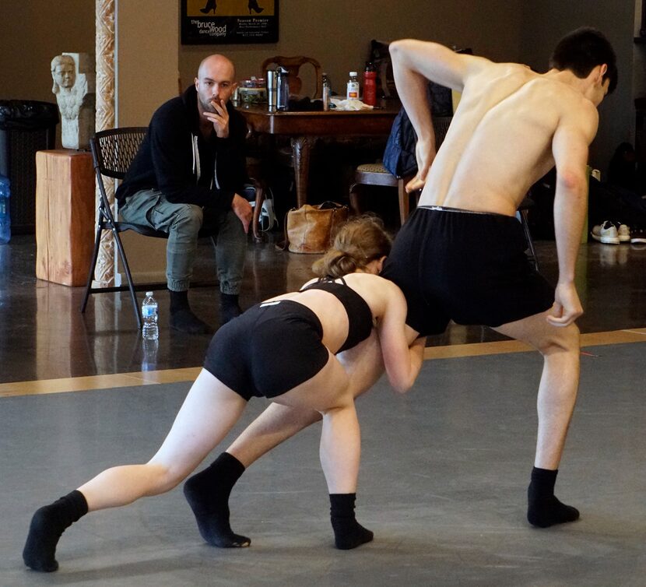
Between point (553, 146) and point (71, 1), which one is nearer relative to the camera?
point (553, 146)

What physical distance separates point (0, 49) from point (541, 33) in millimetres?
5605

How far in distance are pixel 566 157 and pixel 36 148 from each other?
32.8ft

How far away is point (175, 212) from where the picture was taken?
8.82m

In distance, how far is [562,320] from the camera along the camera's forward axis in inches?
179

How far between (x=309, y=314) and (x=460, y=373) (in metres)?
3.18

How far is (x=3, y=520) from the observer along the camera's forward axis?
190 inches

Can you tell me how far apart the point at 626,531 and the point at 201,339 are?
3.84 metres

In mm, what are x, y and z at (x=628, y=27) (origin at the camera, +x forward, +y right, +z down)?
(17045, 2536, -2206)

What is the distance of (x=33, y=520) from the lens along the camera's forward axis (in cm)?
426

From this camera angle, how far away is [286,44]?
686 inches

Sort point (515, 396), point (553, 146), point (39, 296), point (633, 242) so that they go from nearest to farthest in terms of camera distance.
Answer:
point (553, 146) < point (515, 396) < point (39, 296) < point (633, 242)

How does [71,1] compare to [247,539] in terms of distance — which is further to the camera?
[71,1]

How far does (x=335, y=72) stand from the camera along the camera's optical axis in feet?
57.9

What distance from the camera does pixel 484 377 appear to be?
7433 mm

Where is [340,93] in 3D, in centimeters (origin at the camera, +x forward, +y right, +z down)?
(1763, 15, -172)

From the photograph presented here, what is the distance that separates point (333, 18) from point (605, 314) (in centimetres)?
853

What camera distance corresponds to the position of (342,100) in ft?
45.8

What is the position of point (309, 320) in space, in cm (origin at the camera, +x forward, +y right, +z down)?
(437, -3, 6)

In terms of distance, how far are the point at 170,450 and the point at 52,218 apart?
20.9 ft

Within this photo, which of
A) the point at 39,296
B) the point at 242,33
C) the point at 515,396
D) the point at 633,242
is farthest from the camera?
the point at 242,33

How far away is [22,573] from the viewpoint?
429 cm

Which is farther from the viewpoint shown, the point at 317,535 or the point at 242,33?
the point at 242,33
